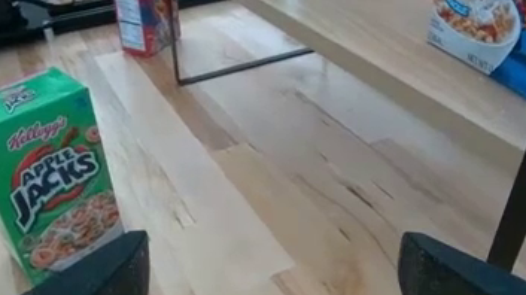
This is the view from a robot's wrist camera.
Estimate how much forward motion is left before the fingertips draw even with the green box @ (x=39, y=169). About 169mm
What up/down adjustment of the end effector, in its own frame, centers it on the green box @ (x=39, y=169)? 42mm down
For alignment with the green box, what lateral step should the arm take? 125mm to the left
